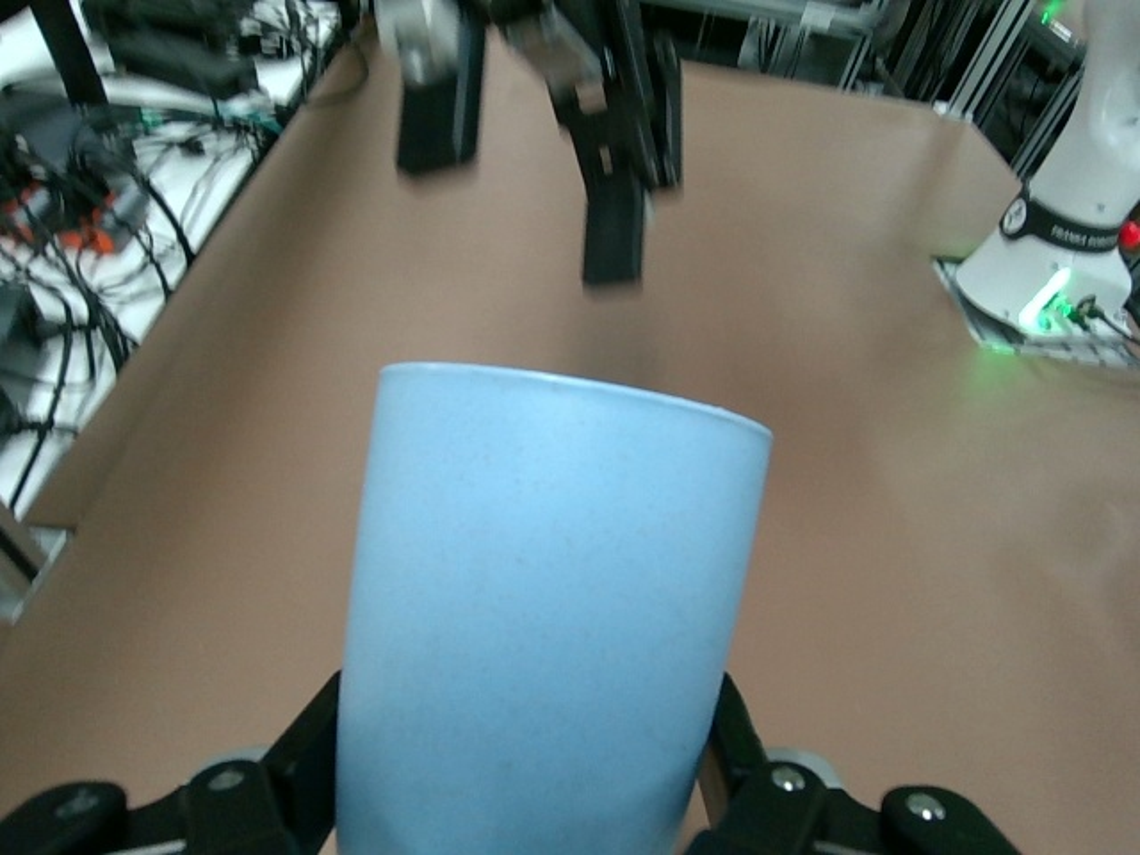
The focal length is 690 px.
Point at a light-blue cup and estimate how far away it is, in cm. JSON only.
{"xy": [560, 524], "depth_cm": 14.6}
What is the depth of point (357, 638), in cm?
17.1
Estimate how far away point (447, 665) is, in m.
0.15
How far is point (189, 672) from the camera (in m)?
0.46
